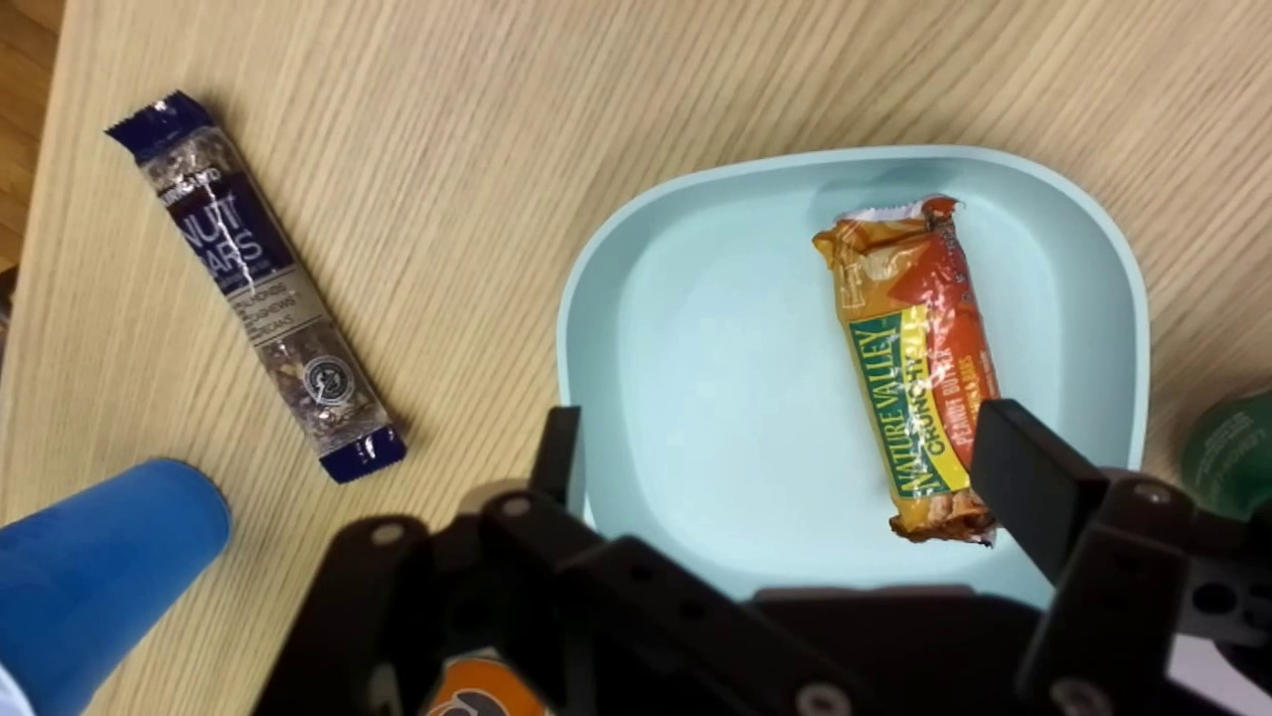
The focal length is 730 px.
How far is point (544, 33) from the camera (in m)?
0.257
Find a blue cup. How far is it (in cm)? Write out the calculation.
Pixel: (110, 566)
Edge pixels: (18, 521), (146, 633)
Size in the image = √((146 - 18)² + (633 - 521)²) = 170 px
True size ≈ 6.9 cm
Distance = focal length × true size / size in the image = 730 × 6.9 / 170 = 29.6 cm
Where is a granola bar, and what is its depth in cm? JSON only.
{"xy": [909, 378], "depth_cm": 23.6}
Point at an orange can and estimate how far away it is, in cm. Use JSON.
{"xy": [487, 677], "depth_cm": 34.2}
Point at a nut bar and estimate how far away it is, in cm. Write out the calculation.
Pixel: (263, 287)
Edge pixels: (148, 105), (383, 467)
Size in the image = √((383 - 148)² + (467 - 105)²) = 432 px
True size ≈ 16.8 cm
Distance = focal length × true size / size in the image = 730 × 16.8 / 432 = 28.4 cm
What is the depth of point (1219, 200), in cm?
23.0
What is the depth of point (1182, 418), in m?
0.253
